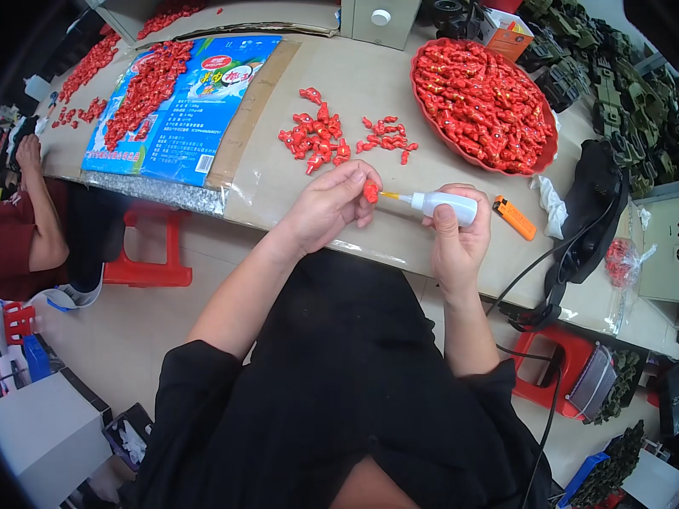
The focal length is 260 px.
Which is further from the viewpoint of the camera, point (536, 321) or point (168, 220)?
point (168, 220)

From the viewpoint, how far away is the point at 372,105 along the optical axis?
1.027 ft

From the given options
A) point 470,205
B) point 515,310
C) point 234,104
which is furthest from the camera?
point 515,310

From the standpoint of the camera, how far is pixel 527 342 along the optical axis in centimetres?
89.3

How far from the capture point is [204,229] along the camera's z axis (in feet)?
3.504

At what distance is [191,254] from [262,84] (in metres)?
0.986

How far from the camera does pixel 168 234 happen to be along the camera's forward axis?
0.947 meters

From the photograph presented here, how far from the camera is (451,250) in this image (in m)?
0.223

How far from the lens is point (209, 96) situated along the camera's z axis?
318mm

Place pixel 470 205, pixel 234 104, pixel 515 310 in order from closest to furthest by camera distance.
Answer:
pixel 470 205
pixel 234 104
pixel 515 310

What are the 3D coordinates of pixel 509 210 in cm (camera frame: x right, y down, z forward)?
(22.7, -6.5, 29.4)

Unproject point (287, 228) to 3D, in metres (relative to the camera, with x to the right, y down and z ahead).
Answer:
(-0.052, -0.026, 0.258)

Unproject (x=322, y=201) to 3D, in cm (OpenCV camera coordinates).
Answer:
(-1.7, -5.0, 24.5)

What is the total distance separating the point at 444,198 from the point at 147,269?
1279mm

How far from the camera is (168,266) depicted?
960mm

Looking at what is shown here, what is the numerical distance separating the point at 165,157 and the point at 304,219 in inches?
10.75

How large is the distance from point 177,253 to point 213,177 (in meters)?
0.861

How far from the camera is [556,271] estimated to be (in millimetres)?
283

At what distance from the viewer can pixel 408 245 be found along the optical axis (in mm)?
315

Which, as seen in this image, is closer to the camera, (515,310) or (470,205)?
(470,205)

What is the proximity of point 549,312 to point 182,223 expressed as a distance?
1.278 m

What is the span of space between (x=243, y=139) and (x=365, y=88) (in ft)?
0.602
